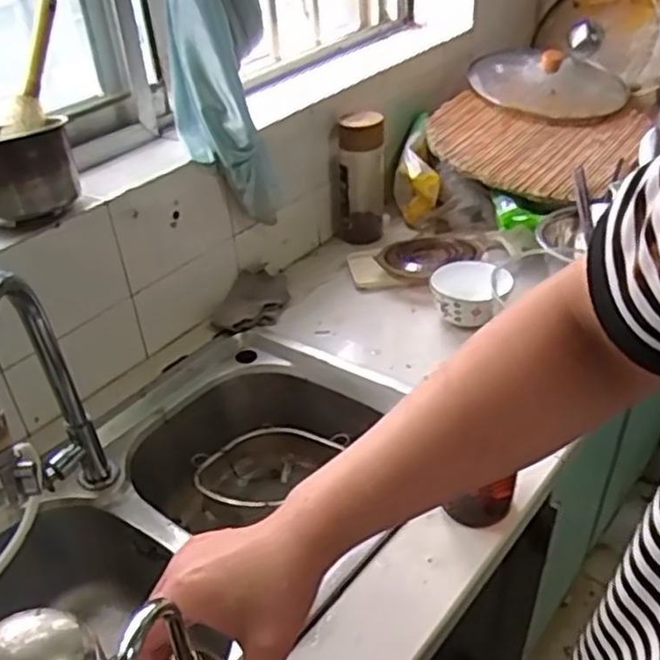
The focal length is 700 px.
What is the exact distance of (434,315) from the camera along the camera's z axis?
1.019 m

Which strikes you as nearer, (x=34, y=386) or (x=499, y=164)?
(x=34, y=386)

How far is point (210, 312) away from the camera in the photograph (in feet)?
3.478

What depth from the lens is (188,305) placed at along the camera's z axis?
1.022 m

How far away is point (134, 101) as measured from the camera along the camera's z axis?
1.032 m

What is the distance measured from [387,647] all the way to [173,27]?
2.666 feet

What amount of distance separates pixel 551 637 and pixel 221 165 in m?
1.129

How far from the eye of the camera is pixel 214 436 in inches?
36.61

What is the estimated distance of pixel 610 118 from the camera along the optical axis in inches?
51.36

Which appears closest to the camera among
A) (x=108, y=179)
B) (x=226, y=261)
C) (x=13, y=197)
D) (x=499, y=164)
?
(x=13, y=197)

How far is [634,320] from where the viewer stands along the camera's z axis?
33.0 cm

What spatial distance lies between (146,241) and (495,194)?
0.547 metres

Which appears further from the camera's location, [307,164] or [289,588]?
[307,164]

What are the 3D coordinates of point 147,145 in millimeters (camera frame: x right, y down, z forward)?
(-267, -266, 1033)

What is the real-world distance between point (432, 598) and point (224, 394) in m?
0.427

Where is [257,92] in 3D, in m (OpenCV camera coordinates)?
(-0.123, -0.388, 1.197)

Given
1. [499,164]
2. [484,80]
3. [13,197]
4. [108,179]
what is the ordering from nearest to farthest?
1. [13,197]
2. [108,179]
3. [499,164]
4. [484,80]

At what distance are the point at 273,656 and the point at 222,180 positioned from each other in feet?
2.425

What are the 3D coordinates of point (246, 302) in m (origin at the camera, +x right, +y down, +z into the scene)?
(-0.128, -0.040, 1.056)

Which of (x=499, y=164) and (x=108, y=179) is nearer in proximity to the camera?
(x=108, y=179)

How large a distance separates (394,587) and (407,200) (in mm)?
780

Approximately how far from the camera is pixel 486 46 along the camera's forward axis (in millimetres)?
1478

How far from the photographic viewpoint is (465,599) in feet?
2.101
